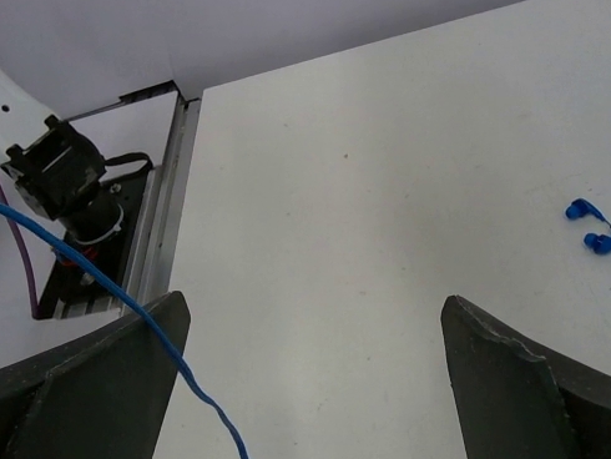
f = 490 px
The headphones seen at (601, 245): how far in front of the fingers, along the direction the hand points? 18.4 cm
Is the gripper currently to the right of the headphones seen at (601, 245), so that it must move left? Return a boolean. false
